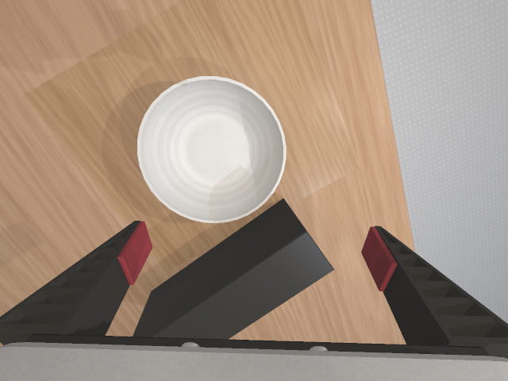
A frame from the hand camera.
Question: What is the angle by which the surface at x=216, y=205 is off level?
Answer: 48 degrees.

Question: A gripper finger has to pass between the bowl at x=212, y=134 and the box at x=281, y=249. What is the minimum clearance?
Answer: 2.4 centimeters.

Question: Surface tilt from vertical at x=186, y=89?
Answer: 30 degrees.

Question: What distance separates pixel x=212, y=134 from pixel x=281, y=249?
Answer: 15.2 centimeters.

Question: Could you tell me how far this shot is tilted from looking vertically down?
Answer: 19 degrees.

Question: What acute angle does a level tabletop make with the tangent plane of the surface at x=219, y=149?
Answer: 0 degrees.

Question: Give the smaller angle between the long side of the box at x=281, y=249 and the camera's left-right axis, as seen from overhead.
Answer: 35 degrees.

